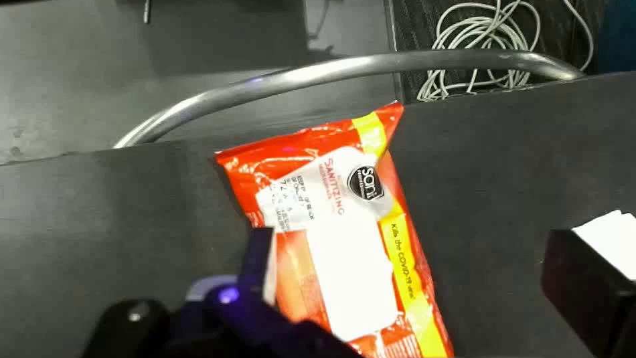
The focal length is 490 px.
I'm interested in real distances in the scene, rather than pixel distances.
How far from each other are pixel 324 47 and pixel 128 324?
118.7cm

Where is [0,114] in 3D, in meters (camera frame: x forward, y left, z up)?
(1.085, 0.695, 0.142)

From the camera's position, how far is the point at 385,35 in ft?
4.18

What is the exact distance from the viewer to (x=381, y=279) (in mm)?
423

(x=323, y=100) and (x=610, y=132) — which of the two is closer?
(x=610, y=132)

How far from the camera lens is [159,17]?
113.6 cm

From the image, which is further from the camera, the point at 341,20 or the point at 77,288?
the point at 341,20

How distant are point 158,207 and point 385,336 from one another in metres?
0.23

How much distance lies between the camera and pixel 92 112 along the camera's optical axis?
111.9 centimetres

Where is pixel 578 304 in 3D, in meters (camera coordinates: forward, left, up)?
(0.138, -0.074, -0.036)

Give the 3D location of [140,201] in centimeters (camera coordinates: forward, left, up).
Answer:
(42.4, 15.3, -1.9)

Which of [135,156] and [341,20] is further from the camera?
[341,20]

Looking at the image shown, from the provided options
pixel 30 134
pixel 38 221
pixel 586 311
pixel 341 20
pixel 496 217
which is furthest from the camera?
pixel 341 20

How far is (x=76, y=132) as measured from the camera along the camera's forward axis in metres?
1.12

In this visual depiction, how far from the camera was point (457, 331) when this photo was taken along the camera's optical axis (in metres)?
0.50

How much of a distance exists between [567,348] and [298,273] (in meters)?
0.33

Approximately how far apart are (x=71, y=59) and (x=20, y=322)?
2.769 feet

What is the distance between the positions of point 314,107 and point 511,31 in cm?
63.8

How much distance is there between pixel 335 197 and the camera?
1.368 ft

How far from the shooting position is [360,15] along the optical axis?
49.43 inches

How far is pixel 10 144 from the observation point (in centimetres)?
109.2

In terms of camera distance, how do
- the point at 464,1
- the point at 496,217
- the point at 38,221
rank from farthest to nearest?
the point at 464,1
the point at 496,217
the point at 38,221

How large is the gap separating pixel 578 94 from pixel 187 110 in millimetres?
398
